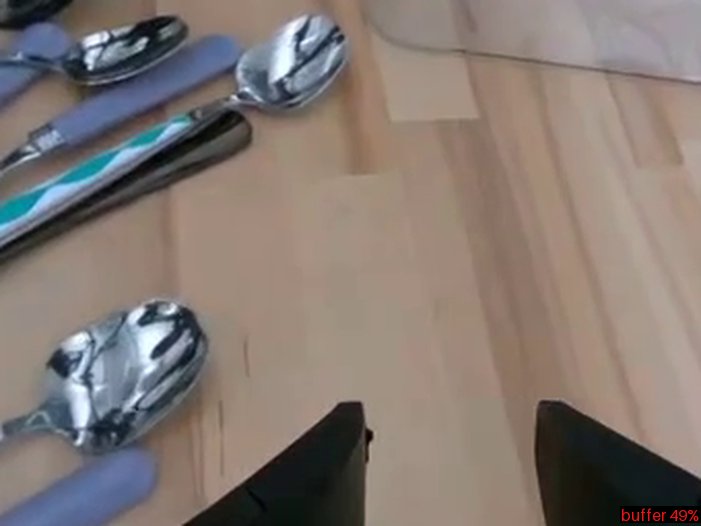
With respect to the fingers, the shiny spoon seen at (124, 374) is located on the left.
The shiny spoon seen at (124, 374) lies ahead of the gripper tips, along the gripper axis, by 9.5 centimeters.
